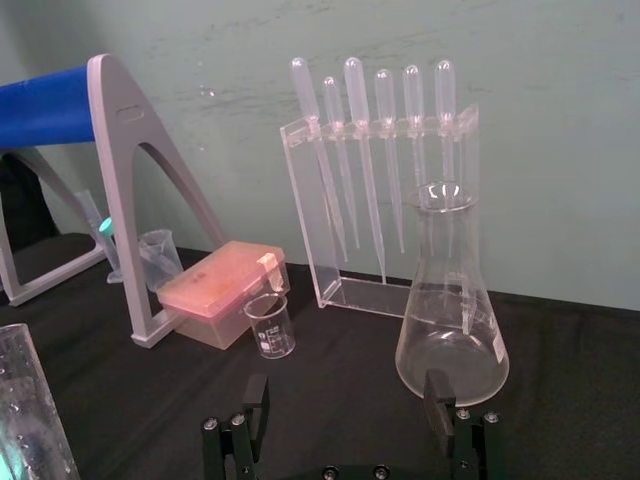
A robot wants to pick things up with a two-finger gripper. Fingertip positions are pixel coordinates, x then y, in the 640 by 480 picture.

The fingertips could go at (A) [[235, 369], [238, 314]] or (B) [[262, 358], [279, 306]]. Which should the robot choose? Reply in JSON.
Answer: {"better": "B", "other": "slips"}

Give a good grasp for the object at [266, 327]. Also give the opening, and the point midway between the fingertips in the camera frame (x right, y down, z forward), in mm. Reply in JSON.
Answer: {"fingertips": [[242, 340], [303, 319]], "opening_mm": 60, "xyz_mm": [-48, 78, 370]}

